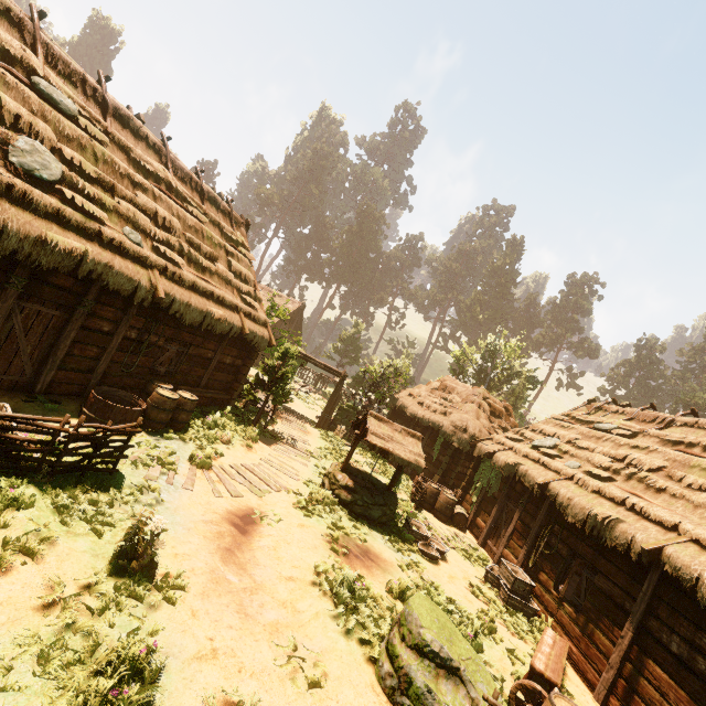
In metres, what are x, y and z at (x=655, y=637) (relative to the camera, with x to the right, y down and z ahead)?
(6.11, 5.73, 7.12)

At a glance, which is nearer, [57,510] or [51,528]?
[51,528]

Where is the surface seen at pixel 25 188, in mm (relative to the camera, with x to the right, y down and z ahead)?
(-6269, -3161, 6766)

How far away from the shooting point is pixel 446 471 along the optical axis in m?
18.0

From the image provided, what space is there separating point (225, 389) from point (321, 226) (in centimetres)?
5593

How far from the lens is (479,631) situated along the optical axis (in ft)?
26.0

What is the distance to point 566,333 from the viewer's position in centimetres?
5756

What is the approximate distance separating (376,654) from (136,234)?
1067cm

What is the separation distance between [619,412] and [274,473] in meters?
14.7

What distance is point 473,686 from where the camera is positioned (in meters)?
5.16

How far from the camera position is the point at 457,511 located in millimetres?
14859

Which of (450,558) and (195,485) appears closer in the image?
(195,485)

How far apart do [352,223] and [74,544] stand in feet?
267

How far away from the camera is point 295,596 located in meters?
6.09

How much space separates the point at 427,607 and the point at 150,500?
5.32 m

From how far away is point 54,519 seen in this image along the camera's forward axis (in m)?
5.16

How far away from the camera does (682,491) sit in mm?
8875

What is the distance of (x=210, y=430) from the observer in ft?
35.4

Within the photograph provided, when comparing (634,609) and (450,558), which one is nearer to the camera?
(634,609)

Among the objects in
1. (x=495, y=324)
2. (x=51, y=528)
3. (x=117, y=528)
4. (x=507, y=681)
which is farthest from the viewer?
(x=495, y=324)

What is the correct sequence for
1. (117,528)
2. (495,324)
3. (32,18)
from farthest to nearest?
(495,324), (32,18), (117,528)

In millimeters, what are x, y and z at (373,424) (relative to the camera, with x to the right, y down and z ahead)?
(651, 2269, 11258)

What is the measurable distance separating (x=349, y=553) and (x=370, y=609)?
1.83 metres
